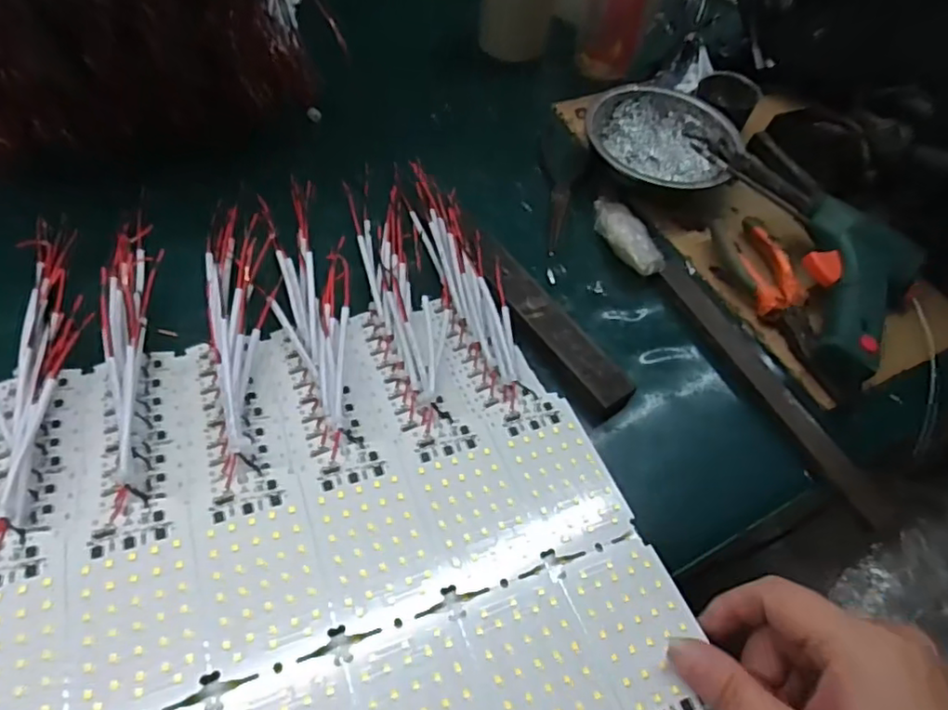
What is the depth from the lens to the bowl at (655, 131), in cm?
50.5
